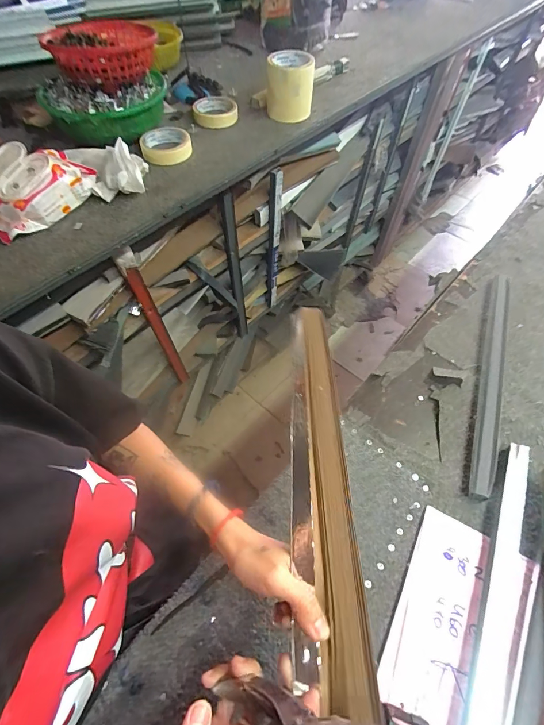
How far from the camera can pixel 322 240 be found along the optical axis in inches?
48.92

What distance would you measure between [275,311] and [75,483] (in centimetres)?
129.7

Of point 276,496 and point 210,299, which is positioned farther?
point 210,299

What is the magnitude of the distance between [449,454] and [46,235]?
664mm

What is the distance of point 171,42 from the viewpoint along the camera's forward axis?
0.766 metres

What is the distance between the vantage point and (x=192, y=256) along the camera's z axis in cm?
79.9

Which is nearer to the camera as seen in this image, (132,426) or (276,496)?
(132,426)

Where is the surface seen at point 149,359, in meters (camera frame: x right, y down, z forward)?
(-0.330, -0.008, 0.941)

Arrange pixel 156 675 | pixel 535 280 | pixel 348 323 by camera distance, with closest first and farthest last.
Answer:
pixel 156 675, pixel 535 280, pixel 348 323

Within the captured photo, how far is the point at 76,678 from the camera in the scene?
25.0 centimetres

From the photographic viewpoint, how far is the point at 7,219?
0.511 m

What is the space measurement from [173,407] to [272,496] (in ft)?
2.952

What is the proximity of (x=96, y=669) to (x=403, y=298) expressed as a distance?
6.164 feet

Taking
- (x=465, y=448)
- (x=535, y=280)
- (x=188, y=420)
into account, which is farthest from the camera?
(x=188, y=420)

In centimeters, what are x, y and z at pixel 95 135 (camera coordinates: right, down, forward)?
(-30.9, -39.6, 61.2)

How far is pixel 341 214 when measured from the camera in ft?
4.033

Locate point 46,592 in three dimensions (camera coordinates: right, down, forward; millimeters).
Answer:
(-135, 138, 210)

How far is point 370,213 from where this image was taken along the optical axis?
4.557ft

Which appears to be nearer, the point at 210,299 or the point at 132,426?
the point at 132,426

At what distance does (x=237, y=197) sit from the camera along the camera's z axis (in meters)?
0.803

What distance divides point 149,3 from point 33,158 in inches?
26.95

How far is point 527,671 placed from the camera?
0.339m

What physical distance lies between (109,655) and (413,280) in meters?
1.987
